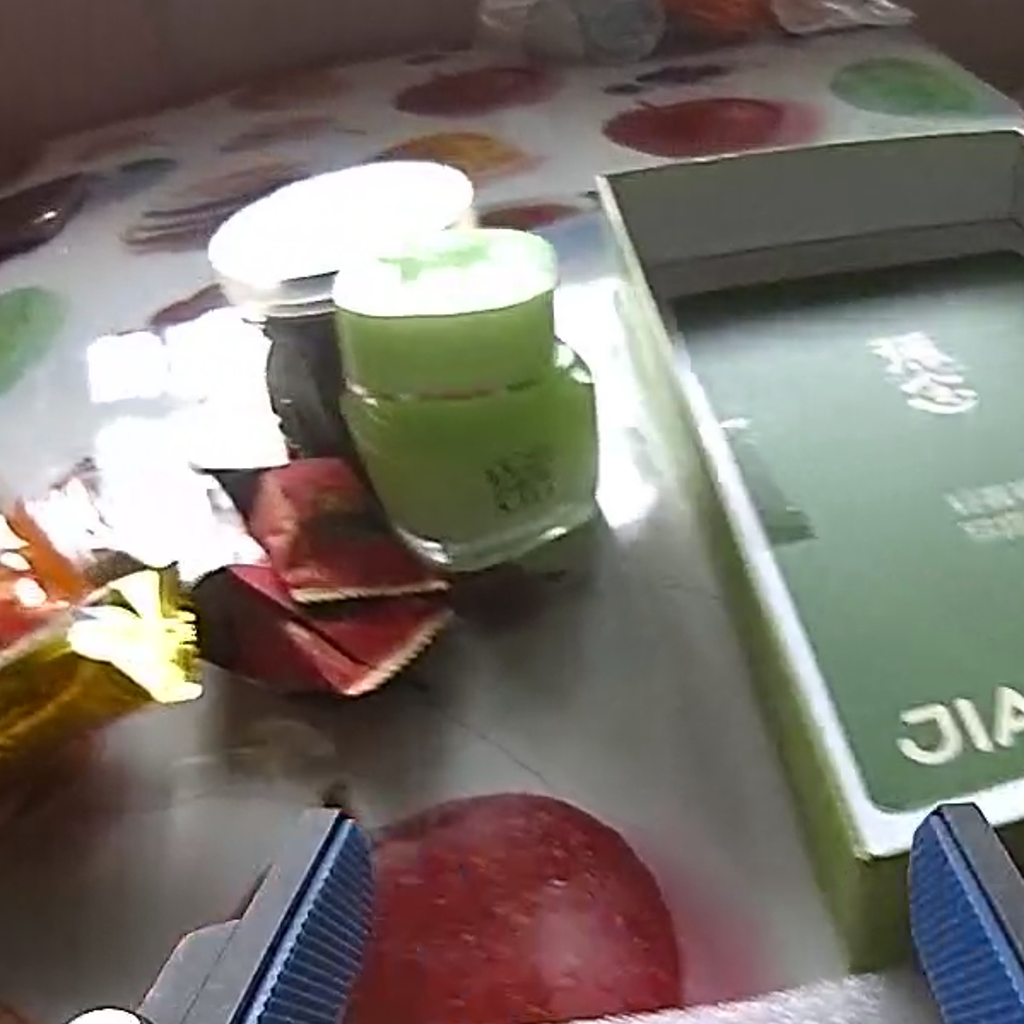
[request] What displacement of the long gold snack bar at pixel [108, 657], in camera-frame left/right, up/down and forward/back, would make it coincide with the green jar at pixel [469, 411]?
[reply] right: 6.5 cm, up: 4.8 cm, forward: 3.2 cm
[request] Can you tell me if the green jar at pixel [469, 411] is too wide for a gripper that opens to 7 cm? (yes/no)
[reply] no
